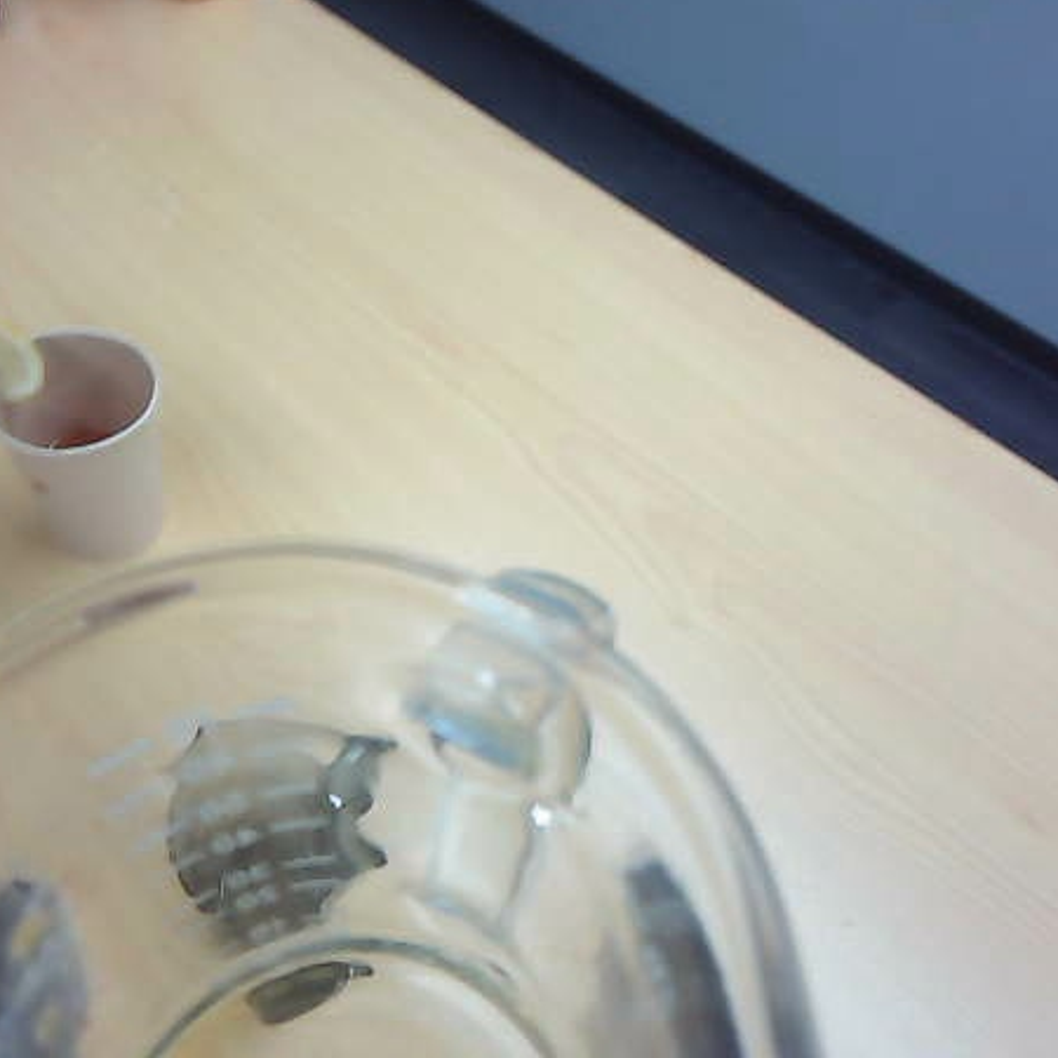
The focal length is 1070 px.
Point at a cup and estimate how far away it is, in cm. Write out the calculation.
Position in the image: (104, 393)
Endpoints: (38, 336), (154, 540)
Size in pixels = √((154 - 38)² + (540 - 336)²) = 235 px
True size ≈ 10.8 cm
Depth = focal length · true size / size in pixels = 1070 · 10.8 / 235 = 49.2 cm
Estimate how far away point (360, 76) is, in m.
0.816
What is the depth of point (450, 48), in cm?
240.6
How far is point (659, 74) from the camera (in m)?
2.093
